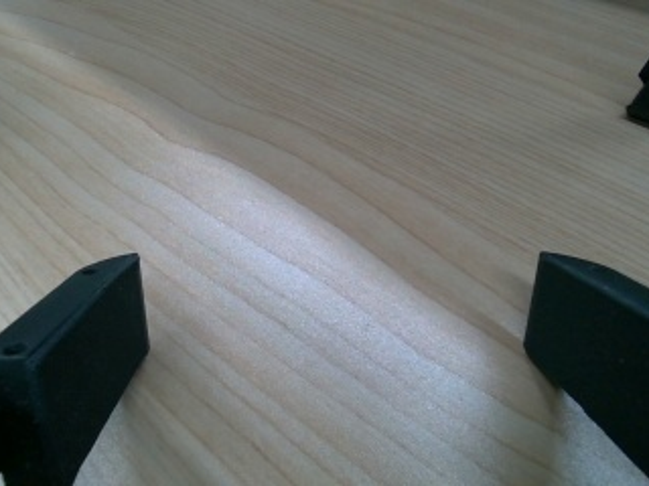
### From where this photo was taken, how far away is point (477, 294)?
11.3 cm.

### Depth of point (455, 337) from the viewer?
10.6 cm.

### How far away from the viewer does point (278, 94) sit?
15.8 cm.

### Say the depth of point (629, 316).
6.8 cm.

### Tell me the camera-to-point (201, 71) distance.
16.4 cm.

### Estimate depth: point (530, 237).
12.6 cm.

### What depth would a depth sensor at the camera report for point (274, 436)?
8.9 cm.

